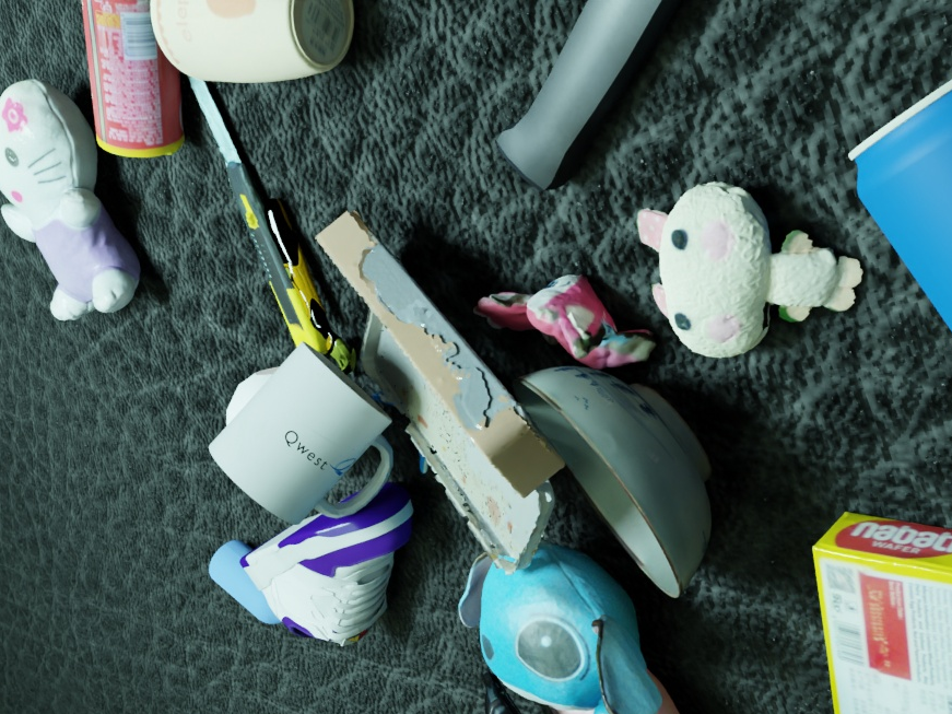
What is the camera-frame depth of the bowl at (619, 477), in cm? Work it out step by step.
Edges: (533, 372), (689, 583)
Physical span across the view ≈ 14.3 cm
Apparent span = √((689 − 533)² + (583 − 372)²) = 262 px
Focal length ≈ 1000 px
Depth = focal length × physical span ÷ apparent span = 1000 × 14.3 ÷ 262 = 54.6 cm
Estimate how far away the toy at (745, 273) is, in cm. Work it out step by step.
Edges: (676, 336), (857, 259)
Physical span across the view ≈ 9.5 cm
Apparent span = √((857 − 676)² + (336 − 259)²) = 197 px
Depth = focal length × physical span ÷ apparent span = 1000 × 9.5 ÷ 197 = 48.2 cm
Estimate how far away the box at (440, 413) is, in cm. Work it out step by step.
Edges: (330, 223), (543, 536)
Physical span across the view ≈ 23.4 cm
Apparent span = √((543 − 330)² + (536 − 223)²) = 379 px
Depth = focal length × physical span ÷ apparent span = 1000 × 23.4 ÷ 379 = 61.7 cm
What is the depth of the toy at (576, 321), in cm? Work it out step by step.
Edges: (492, 294), (645, 360)
Physical span across the view ≈ 9.4 cm
Apparent span = √((645 − 492)² + (360 − 294)²) = 167 px
Depth = focal length × physical span ÷ apparent span = 1000 × 9.4 ÷ 167 = 56.3 cm
